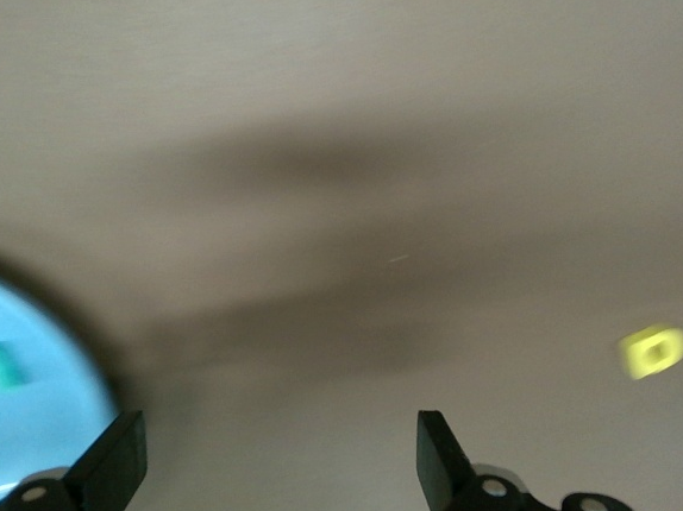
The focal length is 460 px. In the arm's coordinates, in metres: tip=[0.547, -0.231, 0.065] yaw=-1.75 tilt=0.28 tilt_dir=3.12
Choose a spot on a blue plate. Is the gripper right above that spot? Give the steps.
Blue plate: at (18, 401)
Spot straight below the gripper: (284, 319)
Error right in the picture ≈ -0.137 m
Error up in the picture ≈ -0.036 m
Picture right, in the arm's axes = (cos(yaw), sin(yaw)) = (cos(-1.75), sin(-1.75)) = (-0.178, -0.984)
Picture up, in the arm's axes = (-sin(yaw), cos(yaw)) = (0.984, -0.178)
Move = error right × picture right + error up × picture up = -0.137 × (-0.178, -0.984) + (-0.036) × (0.984, -0.178) = (-0.011, 0.141) m
New position = tip + move = (0.547, -0.231) + (-0.011, 0.141) = (0.536, -0.090) m
Length of the move = √((-0.011)² + 0.141²) = 0.141 m
Lined up (within 0.02 m)? 0.141 ≥ 0.02, so no
